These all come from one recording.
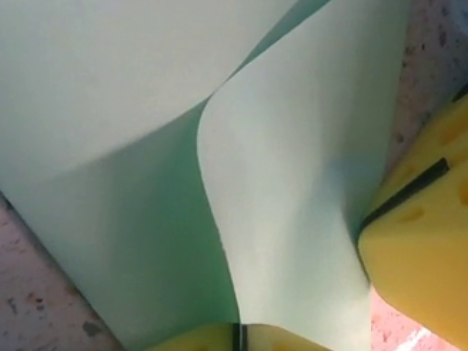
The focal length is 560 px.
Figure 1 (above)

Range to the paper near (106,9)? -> Around 3.2 inches.
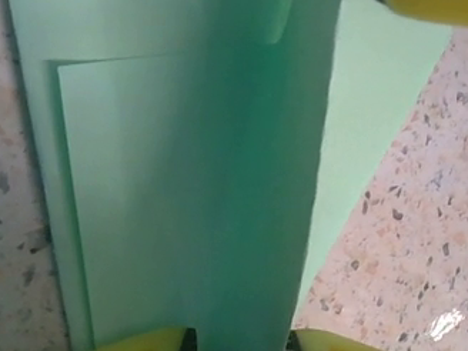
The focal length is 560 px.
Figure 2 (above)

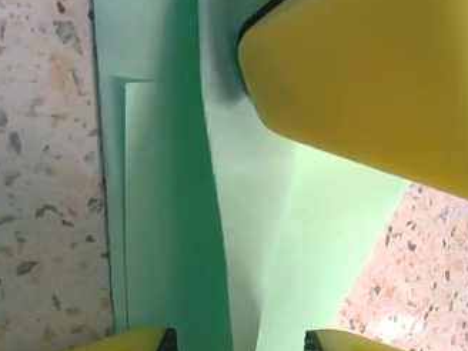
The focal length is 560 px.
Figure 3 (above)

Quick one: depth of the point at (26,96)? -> 3.2 inches, roughly.
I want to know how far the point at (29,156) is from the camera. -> The camera is 3.2 inches from the point at (29,156).
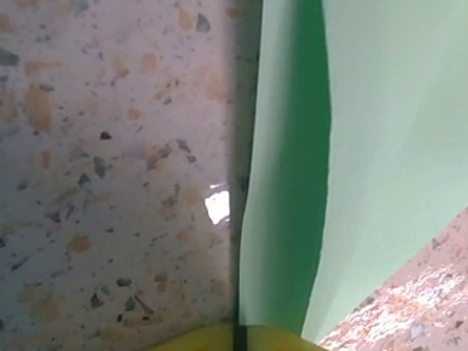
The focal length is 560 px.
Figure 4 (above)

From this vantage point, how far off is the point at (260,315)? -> Depth: 3.7 inches.
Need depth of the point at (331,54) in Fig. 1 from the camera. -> 4.1 inches from the camera.
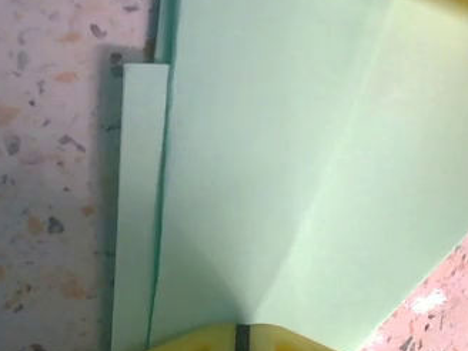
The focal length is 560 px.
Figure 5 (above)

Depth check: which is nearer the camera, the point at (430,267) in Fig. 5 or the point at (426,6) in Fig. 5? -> the point at (426,6) in Fig. 5
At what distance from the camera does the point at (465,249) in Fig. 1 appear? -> Roughly 3.2 inches.
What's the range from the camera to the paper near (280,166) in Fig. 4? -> It's roughly 3.5 inches from the lens.
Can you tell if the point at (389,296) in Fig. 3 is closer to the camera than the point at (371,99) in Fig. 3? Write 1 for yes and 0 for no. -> 0
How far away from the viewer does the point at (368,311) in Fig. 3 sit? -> About 5.5 inches from the camera.
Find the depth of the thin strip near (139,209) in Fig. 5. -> The camera is 3.1 inches from the thin strip near (139,209) in Fig. 5.
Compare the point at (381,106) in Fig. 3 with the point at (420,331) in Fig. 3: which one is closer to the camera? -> The point at (381,106) in Fig. 3 is nearer.
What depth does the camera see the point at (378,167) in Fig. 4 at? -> Close to 3.8 inches.
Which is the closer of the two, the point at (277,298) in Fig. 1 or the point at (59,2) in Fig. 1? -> The closer one is the point at (59,2) in Fig. 1.
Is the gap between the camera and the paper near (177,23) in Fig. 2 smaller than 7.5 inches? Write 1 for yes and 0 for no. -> 1
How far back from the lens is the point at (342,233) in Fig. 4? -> The depth is 3.8 inches.
